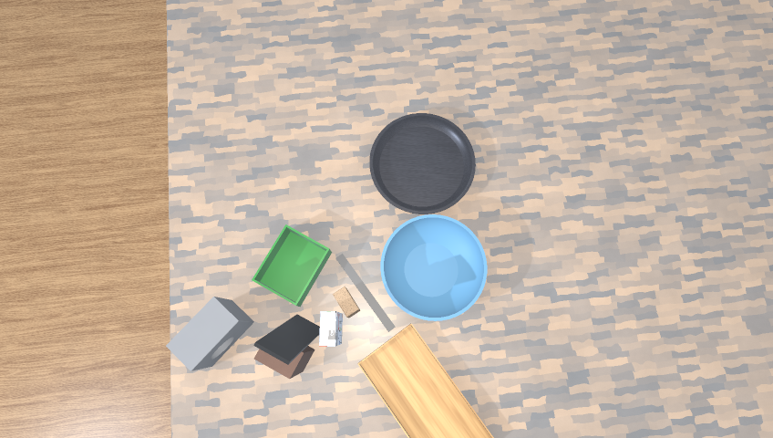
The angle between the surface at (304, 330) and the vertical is 14 deg.
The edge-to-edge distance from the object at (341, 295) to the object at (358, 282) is 0.012 m.
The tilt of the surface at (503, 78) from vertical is 90 deg.
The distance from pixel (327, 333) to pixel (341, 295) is 0.064 m.
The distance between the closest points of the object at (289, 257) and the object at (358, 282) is 0.009 m.
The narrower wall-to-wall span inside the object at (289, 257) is 0.063 m.
